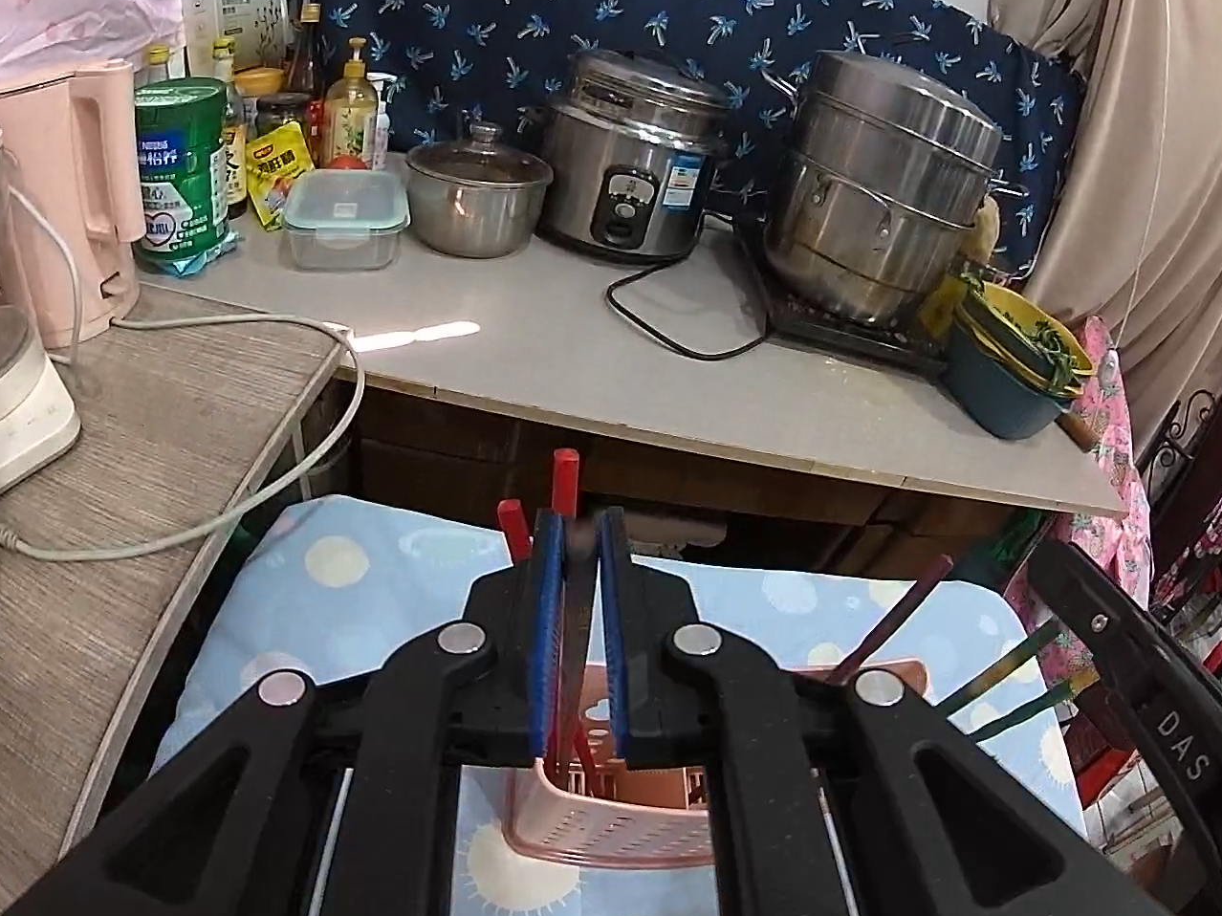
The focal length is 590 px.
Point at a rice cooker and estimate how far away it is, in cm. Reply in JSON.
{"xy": [634, 132], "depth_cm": 67.5}
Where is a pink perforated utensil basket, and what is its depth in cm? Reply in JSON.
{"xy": [549, 822], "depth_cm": 20.0}
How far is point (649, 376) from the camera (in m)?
0.589
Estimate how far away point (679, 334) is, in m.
0.670
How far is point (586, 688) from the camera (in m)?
0.226
